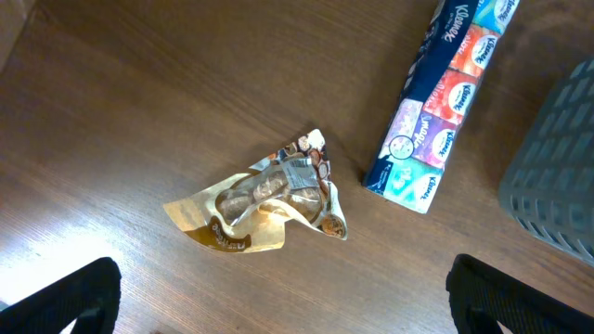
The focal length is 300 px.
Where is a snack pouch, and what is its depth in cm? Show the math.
Position in the image: (234, 216)
Edge pixels: (207, 246), (332, 183)
Apparent size = sqrt((332 - 207)**2 + (246 - 183)**2) = 140 px
True size ~ 16.4 cm
Distance = focal length * true size / apparent size = 300 * 16.4 / 140 = 35.1 cm
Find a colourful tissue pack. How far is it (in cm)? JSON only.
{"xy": [469, 21], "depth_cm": 32.5}
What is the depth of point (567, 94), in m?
0.337
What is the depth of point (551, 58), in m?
0.380
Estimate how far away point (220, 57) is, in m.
0.402
